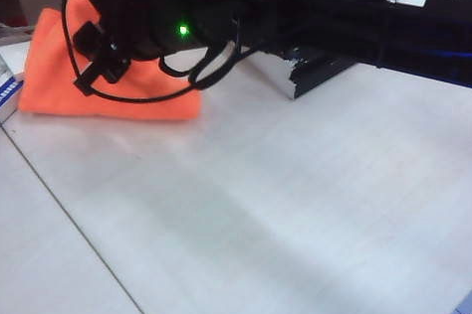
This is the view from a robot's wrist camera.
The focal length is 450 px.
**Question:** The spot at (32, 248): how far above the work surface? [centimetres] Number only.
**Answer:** 0.0

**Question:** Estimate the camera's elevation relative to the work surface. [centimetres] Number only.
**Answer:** 45.4

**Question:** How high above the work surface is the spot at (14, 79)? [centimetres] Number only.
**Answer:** 2.5

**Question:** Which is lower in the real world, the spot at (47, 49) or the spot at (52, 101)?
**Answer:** spot at (52, 101)

